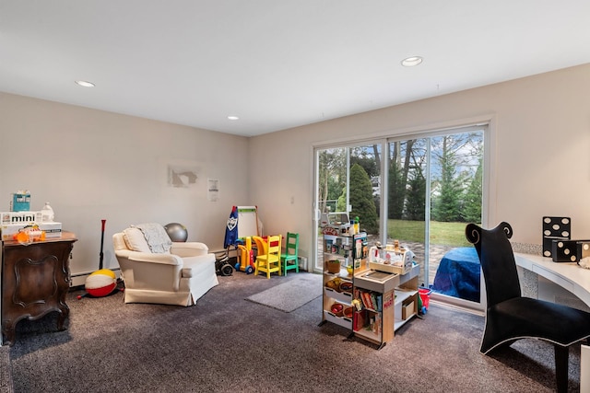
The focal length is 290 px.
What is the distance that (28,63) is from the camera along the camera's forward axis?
8.54 ft

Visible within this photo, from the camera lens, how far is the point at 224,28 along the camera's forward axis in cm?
206

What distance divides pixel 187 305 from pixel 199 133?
297 centimetres

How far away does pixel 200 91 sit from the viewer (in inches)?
130

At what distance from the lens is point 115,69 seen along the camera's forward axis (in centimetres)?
273

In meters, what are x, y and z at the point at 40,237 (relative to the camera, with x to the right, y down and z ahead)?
(-2.24, 0.36, 2.53)

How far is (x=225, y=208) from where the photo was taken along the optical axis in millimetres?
5426

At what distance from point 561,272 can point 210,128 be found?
4861 mm

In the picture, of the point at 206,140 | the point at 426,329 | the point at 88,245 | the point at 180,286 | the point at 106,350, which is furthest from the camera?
the point at 206,140

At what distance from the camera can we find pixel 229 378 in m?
2.02

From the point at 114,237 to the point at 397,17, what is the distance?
3723 mm

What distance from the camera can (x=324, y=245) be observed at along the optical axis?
291 centimetres

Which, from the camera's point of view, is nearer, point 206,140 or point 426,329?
point 426,329

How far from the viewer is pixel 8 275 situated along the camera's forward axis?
92.0 inches

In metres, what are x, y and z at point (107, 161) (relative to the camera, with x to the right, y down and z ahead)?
(-2.65, -0.49, 4.07)

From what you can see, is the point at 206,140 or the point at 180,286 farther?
the point at 206,140

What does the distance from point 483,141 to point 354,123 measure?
1.64m

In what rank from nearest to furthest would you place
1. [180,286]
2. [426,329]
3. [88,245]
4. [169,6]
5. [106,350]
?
[169,6], [106,350], [426,329], [180,286], [88,245]

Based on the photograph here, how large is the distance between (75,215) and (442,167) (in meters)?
4.73

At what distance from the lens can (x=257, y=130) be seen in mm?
5180

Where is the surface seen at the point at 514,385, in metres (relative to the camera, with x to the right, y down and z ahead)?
(1.48, 1.27, 1.94)

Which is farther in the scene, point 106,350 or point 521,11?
point 106,350

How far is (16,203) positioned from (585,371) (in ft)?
14.8
